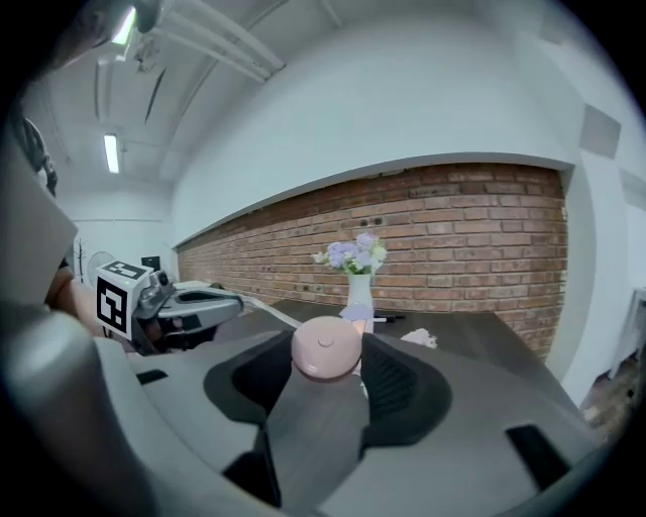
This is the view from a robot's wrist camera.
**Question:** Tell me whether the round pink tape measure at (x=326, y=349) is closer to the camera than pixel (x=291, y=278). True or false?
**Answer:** True.

